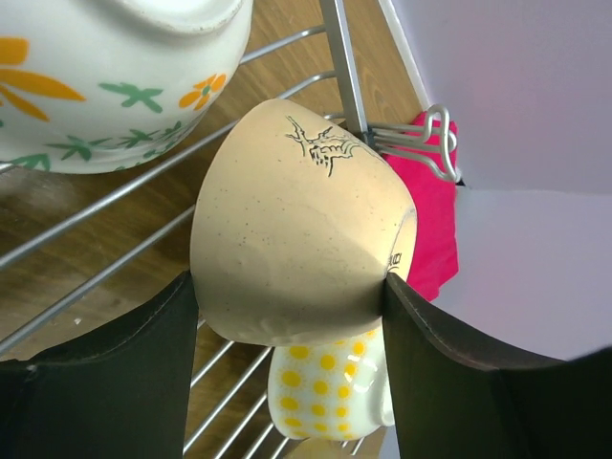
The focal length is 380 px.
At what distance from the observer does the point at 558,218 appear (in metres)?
0.526

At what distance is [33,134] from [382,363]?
188 millimetres

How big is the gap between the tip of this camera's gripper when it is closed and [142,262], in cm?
9.0

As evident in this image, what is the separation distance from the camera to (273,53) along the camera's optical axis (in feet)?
0.809

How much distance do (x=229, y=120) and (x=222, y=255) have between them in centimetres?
12.8

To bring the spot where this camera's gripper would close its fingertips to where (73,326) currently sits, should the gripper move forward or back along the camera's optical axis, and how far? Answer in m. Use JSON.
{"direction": "forward", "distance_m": 0.021}

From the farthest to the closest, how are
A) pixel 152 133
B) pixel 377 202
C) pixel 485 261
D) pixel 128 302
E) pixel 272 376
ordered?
pixel 485 261 > pixel 272 376 > pixel 128 302 > pixel 377 202 > pixel 152 133

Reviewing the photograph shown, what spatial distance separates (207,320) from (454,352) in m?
0.095

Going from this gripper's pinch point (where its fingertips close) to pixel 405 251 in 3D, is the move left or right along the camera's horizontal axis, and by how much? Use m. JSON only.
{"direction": "right", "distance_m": 0.046}

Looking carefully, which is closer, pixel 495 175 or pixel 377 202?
pixel 377 202

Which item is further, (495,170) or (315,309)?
(495,170)

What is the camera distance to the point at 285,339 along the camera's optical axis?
139 mm

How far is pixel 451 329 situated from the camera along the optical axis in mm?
86

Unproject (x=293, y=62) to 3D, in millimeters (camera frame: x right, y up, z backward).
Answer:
(-11, 118, -262)

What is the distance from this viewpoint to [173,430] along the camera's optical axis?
0.342 ft

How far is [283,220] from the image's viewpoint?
122 mm

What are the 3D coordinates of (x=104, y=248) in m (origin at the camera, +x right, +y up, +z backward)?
(-0.097, -0.008, -0.177)

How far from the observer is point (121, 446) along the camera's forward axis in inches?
3.06

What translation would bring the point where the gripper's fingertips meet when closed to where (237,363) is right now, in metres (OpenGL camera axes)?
(-0.042, -0.071, -0.106)

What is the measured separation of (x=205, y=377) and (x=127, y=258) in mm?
121

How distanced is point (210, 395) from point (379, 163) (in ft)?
0.603

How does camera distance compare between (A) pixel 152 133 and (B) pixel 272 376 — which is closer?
(A) pixel 152 133

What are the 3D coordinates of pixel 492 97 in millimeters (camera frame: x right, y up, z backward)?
(212, 155, -428)

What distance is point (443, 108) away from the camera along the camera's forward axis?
0.596ft

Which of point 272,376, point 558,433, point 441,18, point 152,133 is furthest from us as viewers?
point 441,18

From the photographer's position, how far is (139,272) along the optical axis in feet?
0.629

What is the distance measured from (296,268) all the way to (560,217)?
541 mm
